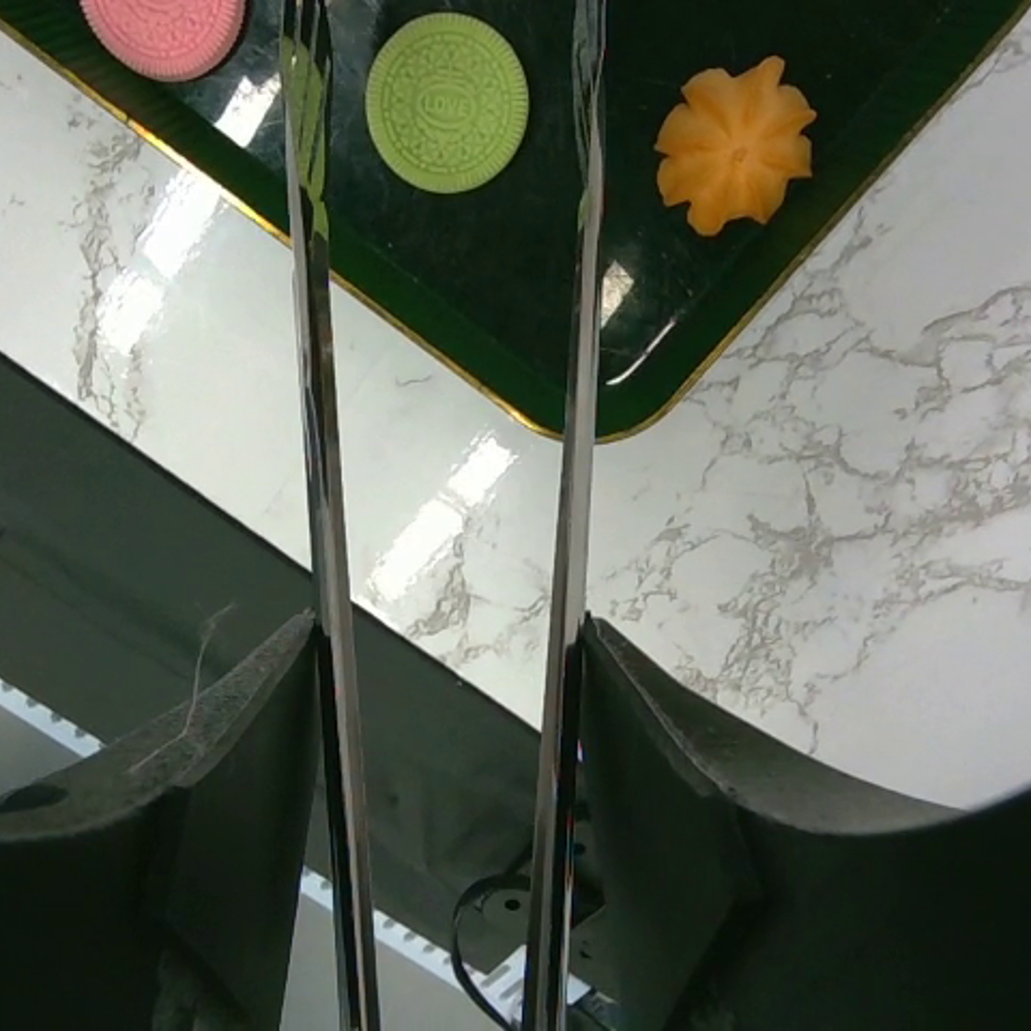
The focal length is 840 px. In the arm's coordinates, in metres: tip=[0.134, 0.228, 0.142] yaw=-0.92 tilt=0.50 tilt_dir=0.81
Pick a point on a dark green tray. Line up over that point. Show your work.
Dark green tray: pixel (469, 269)
Where the gripper would land: (484, 430)
Gap right in the picture ≈ -0.005 m
Gap up in the picture ≈ 0.050 m
Picture right, in the arm's axes = (cos(yaw), sin(yaw)) = (cos(-0.92), sin(-0.92)) = (0.606, -0.796)
Picture up, in the arm's axes = (-sin(yaw), cos(yaw)) = (0.796, 0.606)
Move = gap right · picture right + gap up · picture up = -0.005 · (0.606, -0.796) + 0.050 · (0.796, 0.606) = (0.037, 0.034) m
New position = tip + move = (0.134, 0.228) + (0.037, 0.034) = (0.171, 0.262) m
Distance to move = √(0.037² + 0.034²) = 0.050 m
Lined up to begin with (within 0.02 m)? 0.050 ≥ 0.02, so no
